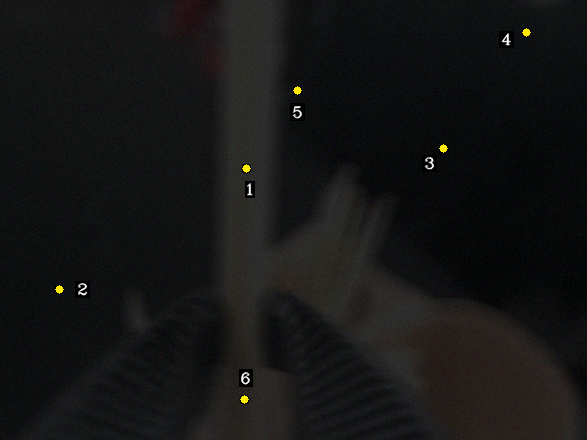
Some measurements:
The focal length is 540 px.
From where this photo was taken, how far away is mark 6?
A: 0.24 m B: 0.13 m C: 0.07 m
B
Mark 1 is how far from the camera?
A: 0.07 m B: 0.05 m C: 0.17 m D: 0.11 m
D
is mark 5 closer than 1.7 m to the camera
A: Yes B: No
A
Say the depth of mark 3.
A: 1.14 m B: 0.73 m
B
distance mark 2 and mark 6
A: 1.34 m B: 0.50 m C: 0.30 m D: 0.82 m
C
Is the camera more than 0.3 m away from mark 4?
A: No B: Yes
B
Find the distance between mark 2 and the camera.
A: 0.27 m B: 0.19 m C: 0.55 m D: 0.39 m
D
